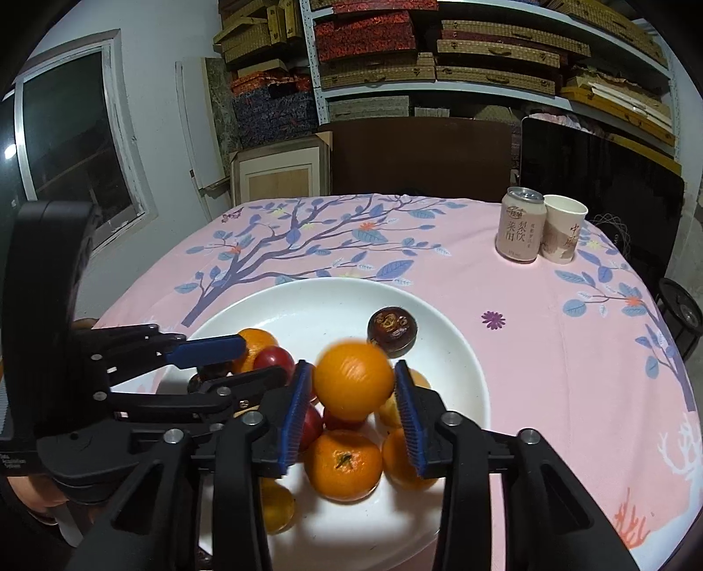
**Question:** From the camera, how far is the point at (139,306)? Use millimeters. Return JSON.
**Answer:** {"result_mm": 330}

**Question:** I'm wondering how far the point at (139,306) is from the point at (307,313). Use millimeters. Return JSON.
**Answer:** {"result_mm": 302}

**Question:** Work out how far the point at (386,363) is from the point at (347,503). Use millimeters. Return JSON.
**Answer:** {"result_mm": 106}

